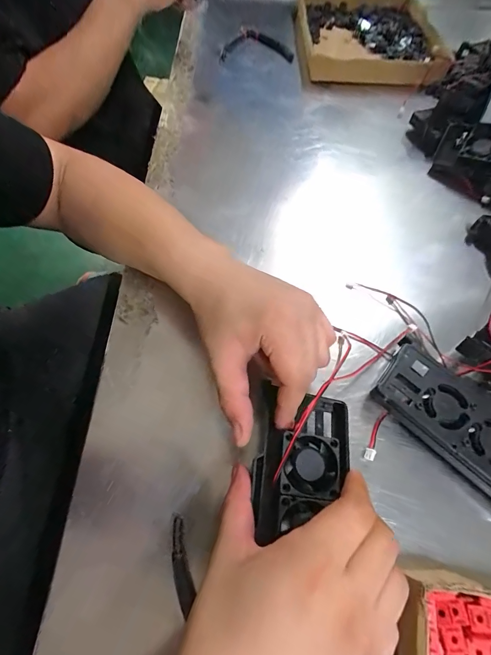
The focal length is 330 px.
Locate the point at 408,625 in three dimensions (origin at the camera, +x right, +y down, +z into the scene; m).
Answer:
(0.097, 0.178, 0.196)

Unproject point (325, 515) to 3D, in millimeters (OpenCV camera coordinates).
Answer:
(44, 104, 182)

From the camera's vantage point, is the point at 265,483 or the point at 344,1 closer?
the point at 265,483

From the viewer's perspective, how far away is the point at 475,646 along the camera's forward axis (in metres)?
0.205

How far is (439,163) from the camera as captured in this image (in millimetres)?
446

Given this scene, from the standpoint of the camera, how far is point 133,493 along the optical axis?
44.0cm

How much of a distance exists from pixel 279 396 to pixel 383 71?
1.920ft

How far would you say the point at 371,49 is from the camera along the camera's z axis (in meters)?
0.610

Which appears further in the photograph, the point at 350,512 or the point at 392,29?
the point at 392,29

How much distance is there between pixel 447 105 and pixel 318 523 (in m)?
0.556

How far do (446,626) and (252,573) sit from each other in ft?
0.473

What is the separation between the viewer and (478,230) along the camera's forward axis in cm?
38.6

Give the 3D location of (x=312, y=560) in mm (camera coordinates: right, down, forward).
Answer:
(33, 114, 160)

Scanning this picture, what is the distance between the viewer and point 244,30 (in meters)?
0.644

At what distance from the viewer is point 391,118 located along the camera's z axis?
52.7 centimetres

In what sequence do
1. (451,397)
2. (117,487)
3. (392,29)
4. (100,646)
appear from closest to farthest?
(451,397) → (100,646) → (117,487) → (392,29)

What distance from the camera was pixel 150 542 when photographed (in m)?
0.412

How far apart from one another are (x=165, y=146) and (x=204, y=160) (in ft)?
0.184

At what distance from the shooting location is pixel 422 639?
19.0cm

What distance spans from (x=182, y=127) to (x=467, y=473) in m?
0.538

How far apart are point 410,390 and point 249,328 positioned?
0.511 feet

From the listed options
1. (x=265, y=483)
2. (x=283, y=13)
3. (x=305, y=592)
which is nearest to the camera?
(x=305, y=592)

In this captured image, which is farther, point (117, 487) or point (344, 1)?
point (344, 1)
